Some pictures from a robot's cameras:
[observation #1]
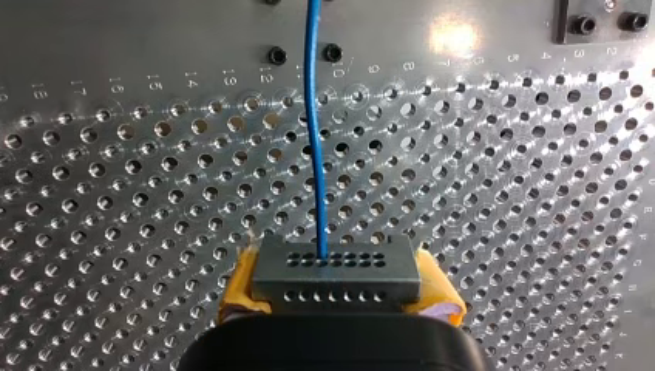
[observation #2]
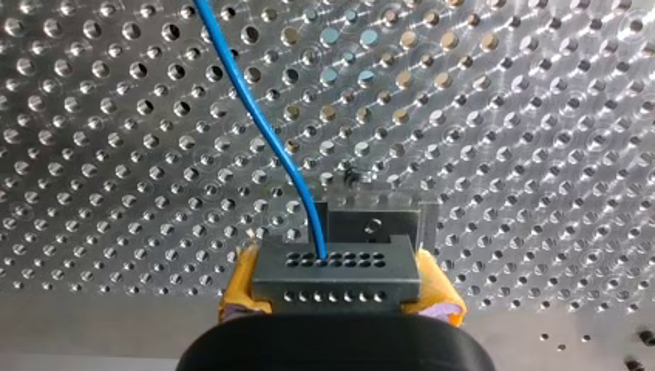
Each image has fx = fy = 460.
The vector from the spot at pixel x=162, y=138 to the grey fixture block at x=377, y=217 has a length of seven inches.
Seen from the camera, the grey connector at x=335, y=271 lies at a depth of five inches.
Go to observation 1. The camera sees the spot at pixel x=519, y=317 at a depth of thirteen inches.
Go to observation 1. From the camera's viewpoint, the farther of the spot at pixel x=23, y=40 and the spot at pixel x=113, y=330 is the spot at pixel x=113, y=330.
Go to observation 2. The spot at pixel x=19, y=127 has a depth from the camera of ten inches.
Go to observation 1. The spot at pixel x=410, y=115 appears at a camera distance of eleven inches.
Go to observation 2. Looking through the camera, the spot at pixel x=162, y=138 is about eleven inches away.
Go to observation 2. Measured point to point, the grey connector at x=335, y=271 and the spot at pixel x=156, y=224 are eight inches apart.
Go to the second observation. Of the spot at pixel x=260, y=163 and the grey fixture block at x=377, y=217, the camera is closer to the grey fixture block at x=377, y=217.
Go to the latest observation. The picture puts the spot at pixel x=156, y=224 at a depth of twelve inches.
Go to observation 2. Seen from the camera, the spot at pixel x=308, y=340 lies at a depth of three inches.
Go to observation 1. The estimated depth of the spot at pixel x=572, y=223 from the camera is twelve inches.
